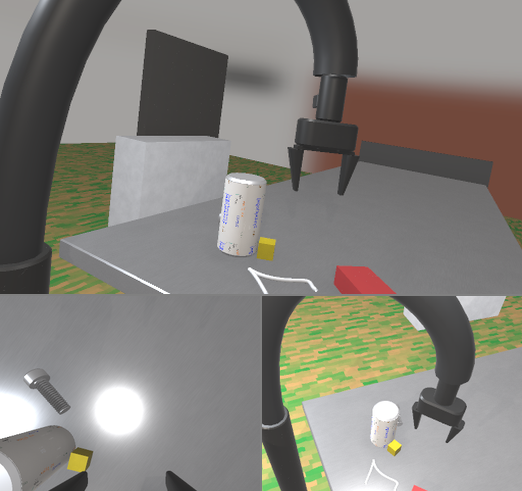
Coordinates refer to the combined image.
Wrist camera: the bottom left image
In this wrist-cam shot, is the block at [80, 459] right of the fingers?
no
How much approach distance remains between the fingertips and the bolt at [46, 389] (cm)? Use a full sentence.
The approach depth from the fingertips to the bolt at [46, 389] is about 8.2 centimeters.
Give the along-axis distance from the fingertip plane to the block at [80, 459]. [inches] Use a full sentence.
To be level with the block at [80, 459], the gripper must still advance 3.2 inches.
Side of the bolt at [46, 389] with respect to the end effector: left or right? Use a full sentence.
The side of the gripper that the bolt at [46, 389] is on is the left.
